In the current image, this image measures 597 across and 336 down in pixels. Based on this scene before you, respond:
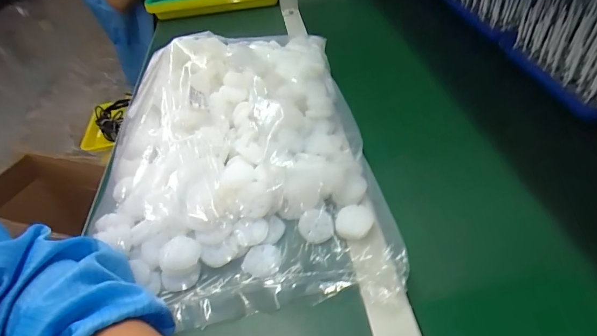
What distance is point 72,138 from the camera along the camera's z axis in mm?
1528

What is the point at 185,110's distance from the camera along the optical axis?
0.472 metres

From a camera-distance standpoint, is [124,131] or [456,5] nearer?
[124,131]

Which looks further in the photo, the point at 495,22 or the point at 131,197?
the point at 495,22

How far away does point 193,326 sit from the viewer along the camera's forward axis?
1.091 ft

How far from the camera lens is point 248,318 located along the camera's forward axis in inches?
13.31

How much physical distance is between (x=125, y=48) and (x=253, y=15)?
415 millimetres

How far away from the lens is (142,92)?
0.522 metres

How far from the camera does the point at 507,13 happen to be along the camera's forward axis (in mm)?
680

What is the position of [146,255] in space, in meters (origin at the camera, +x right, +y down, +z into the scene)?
(-0.156, 0.091, 0.378)

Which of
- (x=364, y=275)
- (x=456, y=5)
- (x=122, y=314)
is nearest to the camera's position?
(x=122, y=314)

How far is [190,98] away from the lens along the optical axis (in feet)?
1.557

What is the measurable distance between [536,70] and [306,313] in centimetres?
53.9

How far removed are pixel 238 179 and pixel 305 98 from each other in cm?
16.5

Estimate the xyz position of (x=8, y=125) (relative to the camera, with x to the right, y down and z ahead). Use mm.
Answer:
(-1322, -187, 1730)

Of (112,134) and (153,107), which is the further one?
(112,134)

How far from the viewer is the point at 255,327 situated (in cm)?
33.7

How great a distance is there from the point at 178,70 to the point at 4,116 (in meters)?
1.729

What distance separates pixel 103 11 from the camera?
3.179ft

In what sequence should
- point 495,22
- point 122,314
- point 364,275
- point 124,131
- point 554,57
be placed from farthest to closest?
point 495,22
point 554,57
point 124,131
point 364,275
point 122,314

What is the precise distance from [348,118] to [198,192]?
0.243 metres

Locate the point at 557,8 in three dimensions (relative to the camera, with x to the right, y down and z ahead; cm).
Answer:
(44.4, -27.1, 63.0)

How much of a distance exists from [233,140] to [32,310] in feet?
0.881
